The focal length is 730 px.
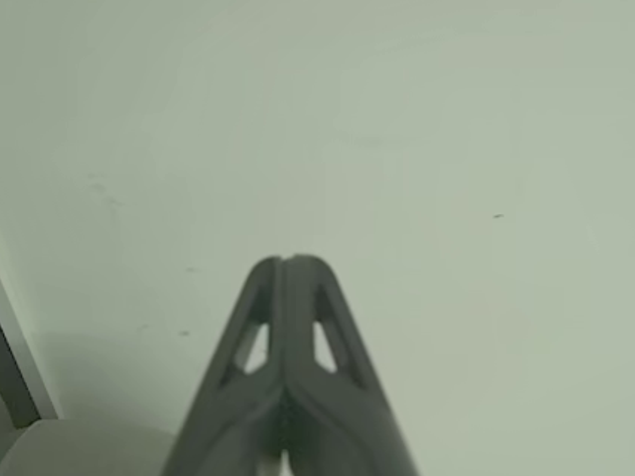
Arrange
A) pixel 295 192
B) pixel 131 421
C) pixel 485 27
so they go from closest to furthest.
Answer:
pixel 485 27 < pixel 295 192 < pixel 131 421

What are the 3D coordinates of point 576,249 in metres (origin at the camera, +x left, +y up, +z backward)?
(-0.217, -0.010, -0.614)

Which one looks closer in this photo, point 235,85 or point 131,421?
point 235,85

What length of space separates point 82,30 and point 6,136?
5.06 inches

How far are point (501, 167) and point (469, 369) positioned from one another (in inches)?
8.11

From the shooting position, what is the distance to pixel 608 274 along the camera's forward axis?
62.3 cm

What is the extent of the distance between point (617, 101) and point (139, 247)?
0.45 m

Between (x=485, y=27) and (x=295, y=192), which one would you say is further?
(x=295, y=192)

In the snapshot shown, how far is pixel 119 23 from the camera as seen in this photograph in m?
0.60

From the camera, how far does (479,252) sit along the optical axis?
2.053ft

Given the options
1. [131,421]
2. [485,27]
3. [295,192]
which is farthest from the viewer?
[131,421]

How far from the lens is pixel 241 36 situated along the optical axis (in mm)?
601

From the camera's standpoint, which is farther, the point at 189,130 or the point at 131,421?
the point at 131,421

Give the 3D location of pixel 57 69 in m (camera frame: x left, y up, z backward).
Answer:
(0.224, 0.147, -0.617)

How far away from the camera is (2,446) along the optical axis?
0.82 meters

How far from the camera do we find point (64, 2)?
1.928 ft

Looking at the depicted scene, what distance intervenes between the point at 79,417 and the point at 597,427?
56.9 cm

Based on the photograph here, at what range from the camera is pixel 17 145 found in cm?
65.3

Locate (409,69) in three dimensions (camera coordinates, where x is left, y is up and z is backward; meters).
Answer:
(-0.074, 0.134, -0.582)

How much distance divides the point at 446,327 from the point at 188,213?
265 mm

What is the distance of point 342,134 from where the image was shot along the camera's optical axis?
62.8 cm

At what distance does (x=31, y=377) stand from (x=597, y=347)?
59.6 centimetres

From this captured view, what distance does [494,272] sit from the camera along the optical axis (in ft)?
2.08
